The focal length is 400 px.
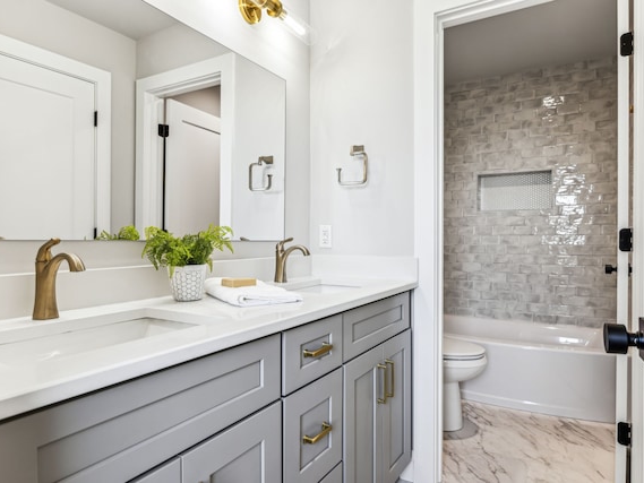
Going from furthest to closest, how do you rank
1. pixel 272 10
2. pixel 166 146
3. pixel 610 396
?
pixel 610 396 > pixel 272 10 > pixel 166 146

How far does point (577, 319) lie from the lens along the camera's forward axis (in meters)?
3.18

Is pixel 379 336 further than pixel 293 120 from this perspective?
No

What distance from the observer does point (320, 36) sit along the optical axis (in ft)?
7.06

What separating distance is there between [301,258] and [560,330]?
94.6 inches

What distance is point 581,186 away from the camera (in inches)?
124

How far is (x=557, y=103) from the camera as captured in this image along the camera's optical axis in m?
3.23

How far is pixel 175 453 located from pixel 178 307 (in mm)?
521

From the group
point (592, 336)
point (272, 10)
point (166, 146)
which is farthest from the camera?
point (592, 336)

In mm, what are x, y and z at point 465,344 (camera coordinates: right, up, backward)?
(970, -694, -2692)

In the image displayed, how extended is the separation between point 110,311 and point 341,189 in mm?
1261

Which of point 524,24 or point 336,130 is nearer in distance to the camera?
point 336,130

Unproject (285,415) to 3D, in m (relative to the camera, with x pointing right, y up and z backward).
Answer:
(-0.09, -0.44, -1.02)

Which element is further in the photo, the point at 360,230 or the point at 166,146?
the point at 360,230

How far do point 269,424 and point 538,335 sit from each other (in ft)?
9.85

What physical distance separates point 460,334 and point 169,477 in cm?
326

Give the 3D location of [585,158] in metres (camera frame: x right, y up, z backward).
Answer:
(2.08, 0.65, -3.13)

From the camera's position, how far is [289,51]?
2.04 metres

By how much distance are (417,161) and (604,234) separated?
7.12ft

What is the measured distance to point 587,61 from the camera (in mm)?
3112

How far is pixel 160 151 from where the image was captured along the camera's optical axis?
4.61 feet

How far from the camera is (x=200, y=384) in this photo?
788 mm

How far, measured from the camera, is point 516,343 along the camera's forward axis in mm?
2836
